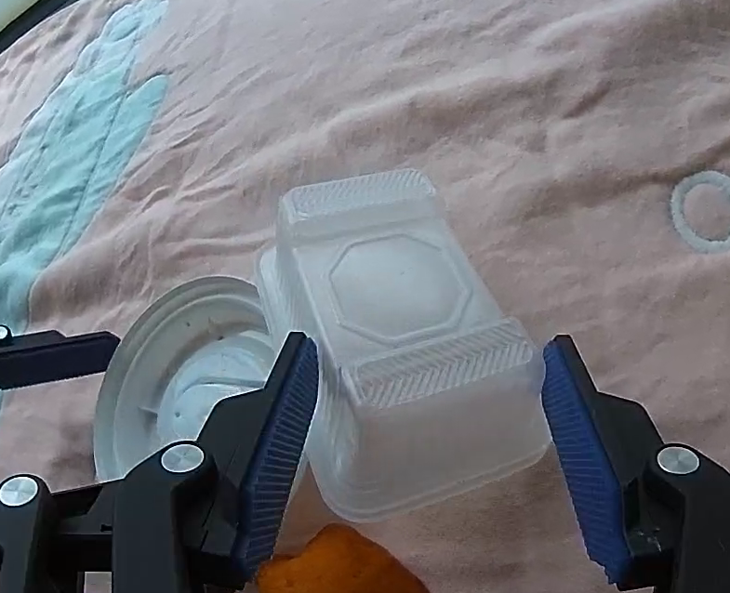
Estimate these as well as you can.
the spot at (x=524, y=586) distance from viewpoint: 13 centimetres.
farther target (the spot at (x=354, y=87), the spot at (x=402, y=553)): The spot at (x=354, y=87).
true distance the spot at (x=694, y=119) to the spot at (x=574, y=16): 7 centimetres.
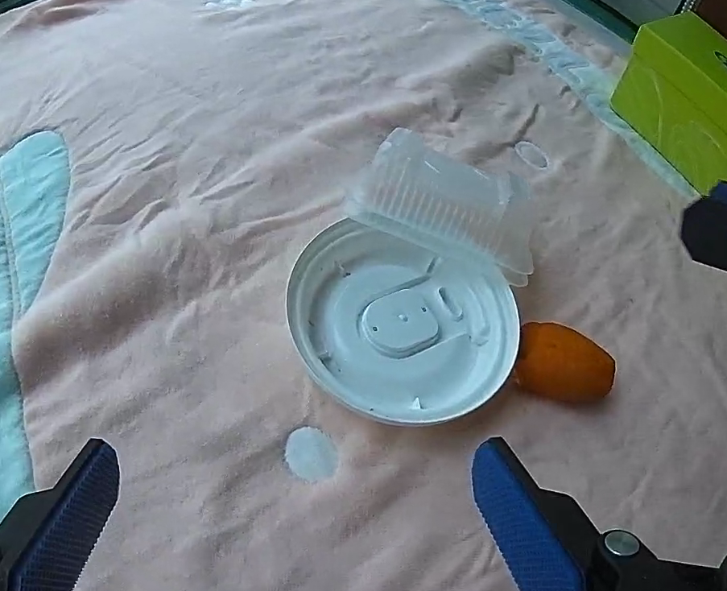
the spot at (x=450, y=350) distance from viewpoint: 20 centimetres.
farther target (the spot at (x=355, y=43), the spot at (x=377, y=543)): The spot at (x=355, y=43).
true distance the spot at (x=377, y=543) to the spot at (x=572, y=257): 18 centimetres.
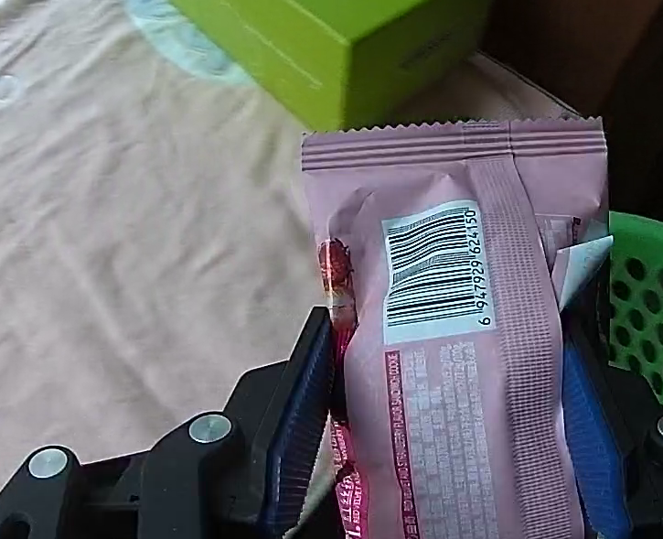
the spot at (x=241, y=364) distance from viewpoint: 26 centimetres.
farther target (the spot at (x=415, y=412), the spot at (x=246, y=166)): The spot at (x=246, y=166).
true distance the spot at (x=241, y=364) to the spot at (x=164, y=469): 19 centimetres.
